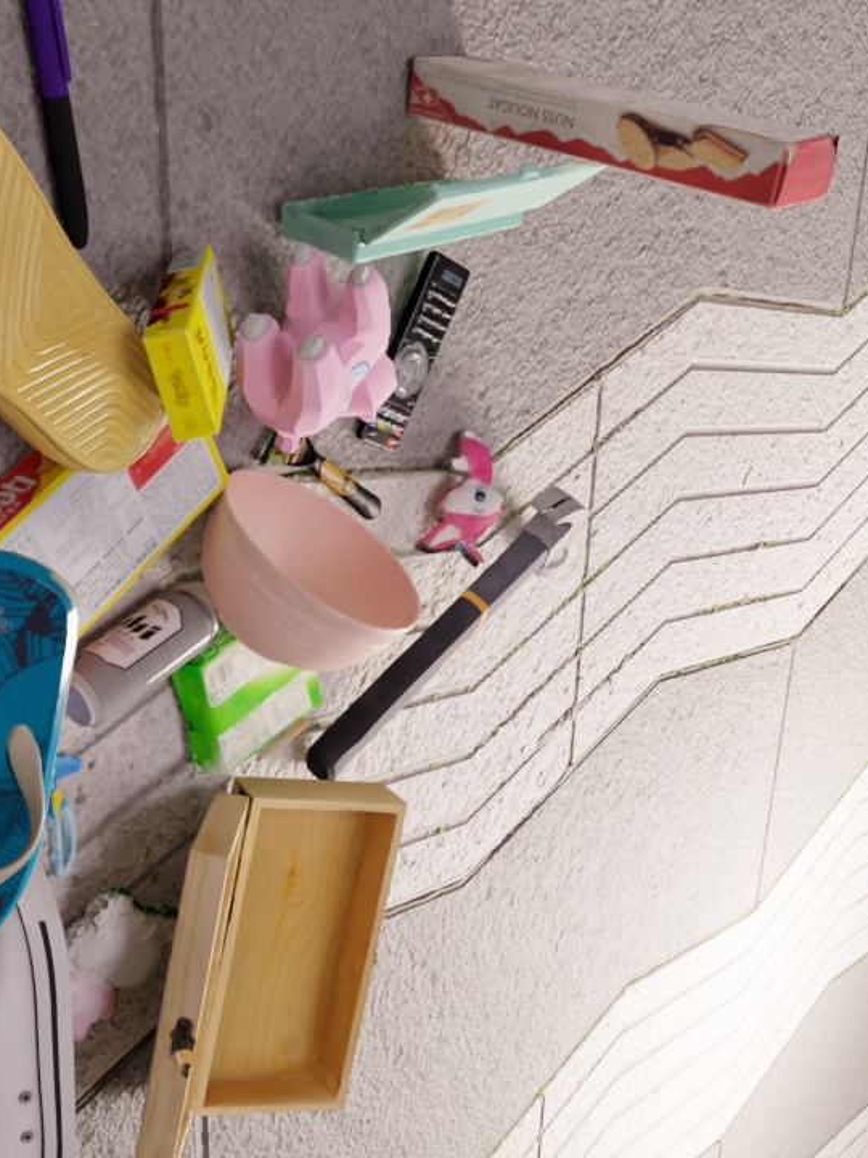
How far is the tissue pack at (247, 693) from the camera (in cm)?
100.6
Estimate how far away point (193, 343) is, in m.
0.803
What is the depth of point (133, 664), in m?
0.885
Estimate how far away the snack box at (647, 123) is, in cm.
92.6
